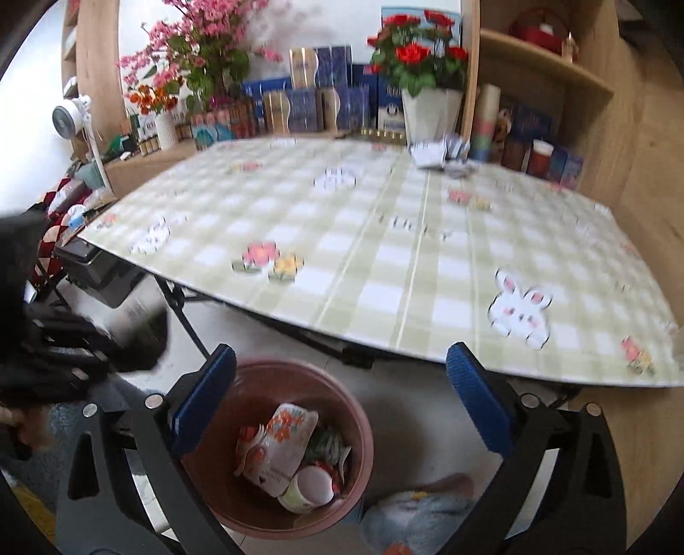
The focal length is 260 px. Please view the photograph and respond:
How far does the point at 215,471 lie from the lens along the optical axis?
29.0cm

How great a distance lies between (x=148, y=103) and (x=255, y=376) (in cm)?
133.4

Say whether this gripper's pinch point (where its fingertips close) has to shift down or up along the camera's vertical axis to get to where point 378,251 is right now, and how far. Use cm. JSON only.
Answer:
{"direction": "up", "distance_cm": 6.0}

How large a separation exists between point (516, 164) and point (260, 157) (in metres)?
0.69

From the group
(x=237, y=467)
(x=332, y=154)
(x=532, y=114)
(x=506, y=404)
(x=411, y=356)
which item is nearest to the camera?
(x=506, y=404)

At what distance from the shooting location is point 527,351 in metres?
0.18

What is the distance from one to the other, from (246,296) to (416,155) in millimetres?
416

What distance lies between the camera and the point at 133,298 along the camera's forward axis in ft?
2.88

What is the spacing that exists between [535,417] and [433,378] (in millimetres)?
681

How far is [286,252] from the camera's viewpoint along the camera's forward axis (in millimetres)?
279

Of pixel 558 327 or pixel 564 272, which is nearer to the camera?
pixel 558 327

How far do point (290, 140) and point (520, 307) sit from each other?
0.67m

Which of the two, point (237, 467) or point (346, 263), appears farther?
point (237, 467)

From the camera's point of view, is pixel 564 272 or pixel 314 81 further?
pixel 314 81

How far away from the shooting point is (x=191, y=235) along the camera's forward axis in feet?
1.02

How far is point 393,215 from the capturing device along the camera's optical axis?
334 mm

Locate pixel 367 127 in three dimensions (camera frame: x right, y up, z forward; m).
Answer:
(0.085, 0.510, 0.819)

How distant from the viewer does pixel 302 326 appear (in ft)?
0.69

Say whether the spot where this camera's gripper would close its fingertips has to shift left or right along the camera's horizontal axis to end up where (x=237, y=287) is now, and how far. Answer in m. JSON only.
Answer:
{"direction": "left", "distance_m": 0.103}

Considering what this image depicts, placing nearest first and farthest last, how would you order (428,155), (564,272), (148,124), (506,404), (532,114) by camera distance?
(506,404) < (564,272) < (428,155) < (532,114) < (148,124)

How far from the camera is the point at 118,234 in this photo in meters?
0.33

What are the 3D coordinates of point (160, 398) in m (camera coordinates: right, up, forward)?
(-0.059, -0.040, 0.063)

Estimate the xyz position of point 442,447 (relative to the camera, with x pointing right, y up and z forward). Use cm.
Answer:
(24.5, -42.9, 51.1)

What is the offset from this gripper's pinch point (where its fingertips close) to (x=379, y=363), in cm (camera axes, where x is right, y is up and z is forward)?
(10.2, -21.6, 57.4)

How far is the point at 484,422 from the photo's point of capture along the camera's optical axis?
0.07m

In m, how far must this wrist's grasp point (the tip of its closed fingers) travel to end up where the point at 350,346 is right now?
0.08

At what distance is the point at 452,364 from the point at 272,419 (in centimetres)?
41.7
